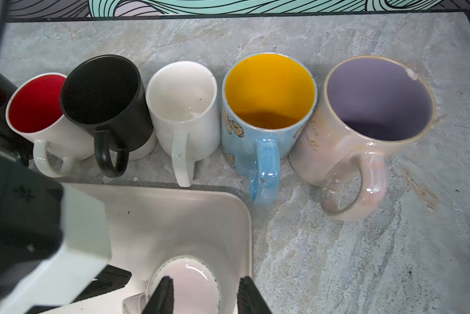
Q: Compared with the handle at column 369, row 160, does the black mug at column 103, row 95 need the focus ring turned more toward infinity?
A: Yes.
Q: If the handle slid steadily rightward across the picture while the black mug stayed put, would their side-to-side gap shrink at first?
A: No.
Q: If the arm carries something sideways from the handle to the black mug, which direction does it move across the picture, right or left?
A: Left.
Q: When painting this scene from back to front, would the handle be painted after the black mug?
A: Yes.
